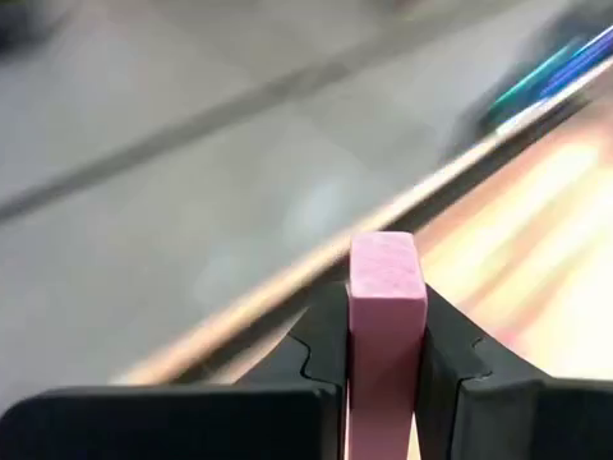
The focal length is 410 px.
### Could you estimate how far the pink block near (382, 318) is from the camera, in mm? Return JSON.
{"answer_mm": 77}

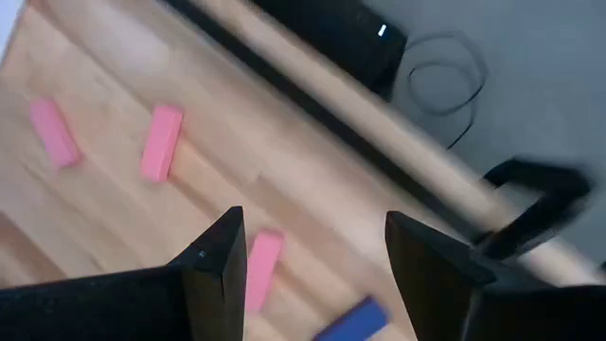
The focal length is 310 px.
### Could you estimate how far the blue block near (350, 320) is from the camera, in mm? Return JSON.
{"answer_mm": 275}

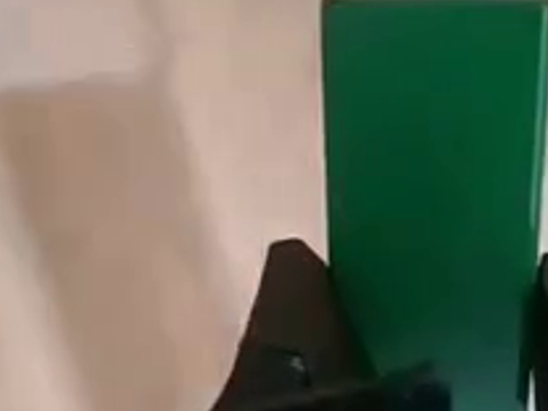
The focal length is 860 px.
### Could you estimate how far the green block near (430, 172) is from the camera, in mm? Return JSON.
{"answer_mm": 89}

